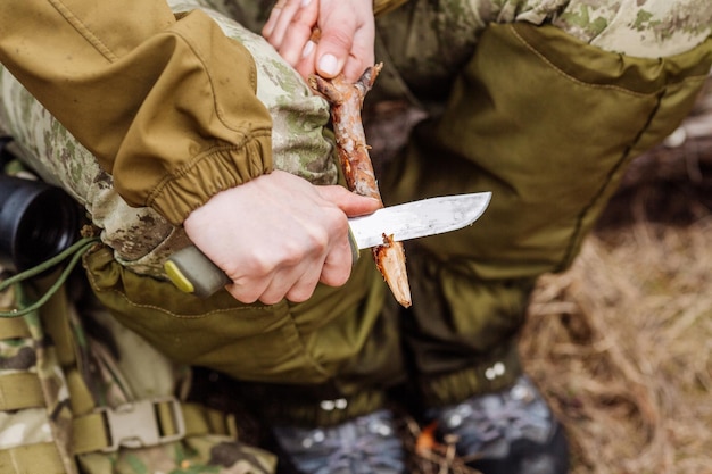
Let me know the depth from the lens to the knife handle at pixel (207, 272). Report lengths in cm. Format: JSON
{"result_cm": 68.5}
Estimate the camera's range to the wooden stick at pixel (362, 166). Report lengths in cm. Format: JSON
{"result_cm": 78.4}
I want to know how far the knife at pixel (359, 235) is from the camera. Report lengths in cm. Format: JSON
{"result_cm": 74.3}
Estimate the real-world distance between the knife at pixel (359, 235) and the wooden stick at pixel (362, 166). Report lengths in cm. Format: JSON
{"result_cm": 6.3}
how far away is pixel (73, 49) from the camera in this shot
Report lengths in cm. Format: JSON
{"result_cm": 69.3}
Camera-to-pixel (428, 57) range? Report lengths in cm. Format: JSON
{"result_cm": 91.6}
